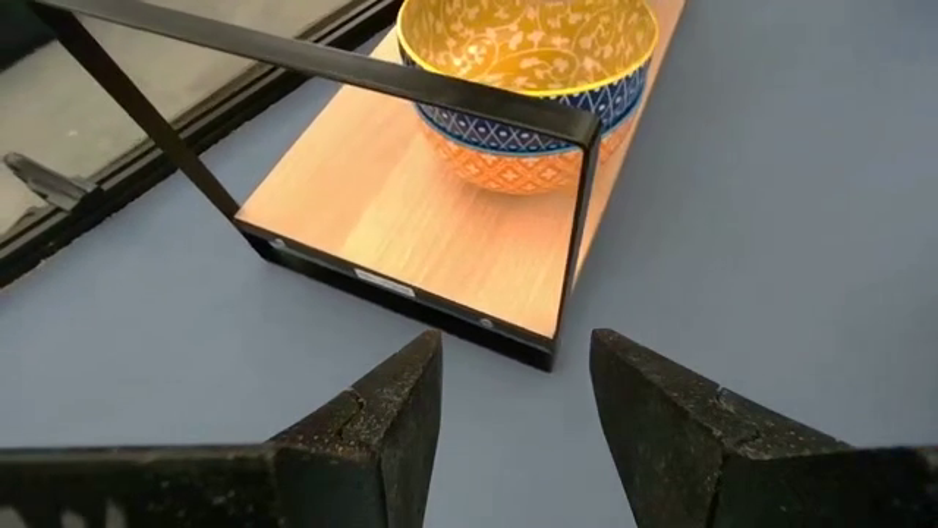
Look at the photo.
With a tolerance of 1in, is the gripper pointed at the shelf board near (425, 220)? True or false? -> false
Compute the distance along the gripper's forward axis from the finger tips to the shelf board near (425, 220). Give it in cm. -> 16.2cm
